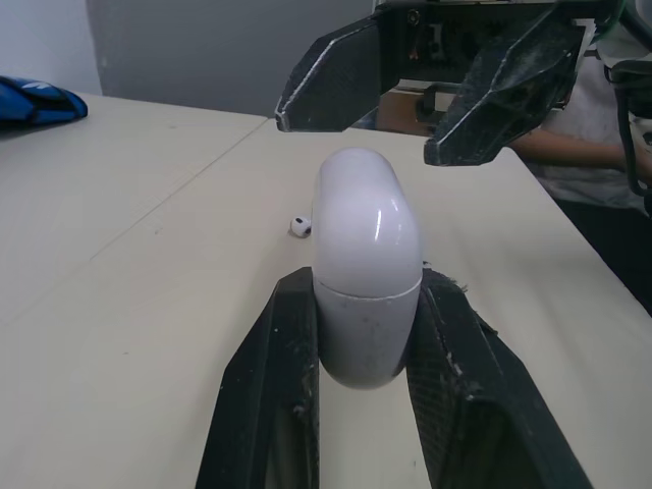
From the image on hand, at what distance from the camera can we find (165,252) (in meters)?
0.306

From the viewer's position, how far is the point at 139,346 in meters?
0.224

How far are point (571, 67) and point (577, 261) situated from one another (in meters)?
0.294

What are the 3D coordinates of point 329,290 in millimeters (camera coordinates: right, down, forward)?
(1, 8, 71)

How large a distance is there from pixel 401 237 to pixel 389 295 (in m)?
0.010

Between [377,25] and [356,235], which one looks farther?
[377,25]

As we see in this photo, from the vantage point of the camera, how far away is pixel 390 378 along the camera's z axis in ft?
0.261

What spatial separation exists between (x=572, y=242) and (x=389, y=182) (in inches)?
14.76

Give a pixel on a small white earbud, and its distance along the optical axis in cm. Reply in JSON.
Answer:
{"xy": [301, 225], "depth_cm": 34.0}

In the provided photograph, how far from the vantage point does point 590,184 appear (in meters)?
0.928

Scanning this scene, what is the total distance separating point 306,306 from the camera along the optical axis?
0.235 feet

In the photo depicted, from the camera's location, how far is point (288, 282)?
0.261 feet

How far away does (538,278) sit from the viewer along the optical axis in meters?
0.322

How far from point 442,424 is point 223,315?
20.6 centimetres

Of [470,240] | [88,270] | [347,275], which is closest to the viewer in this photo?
[347,275]

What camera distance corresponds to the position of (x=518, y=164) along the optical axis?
0.735m

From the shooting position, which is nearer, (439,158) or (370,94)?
(439,158)

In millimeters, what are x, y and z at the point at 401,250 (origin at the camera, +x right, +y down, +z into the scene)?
(13, 1, 69)
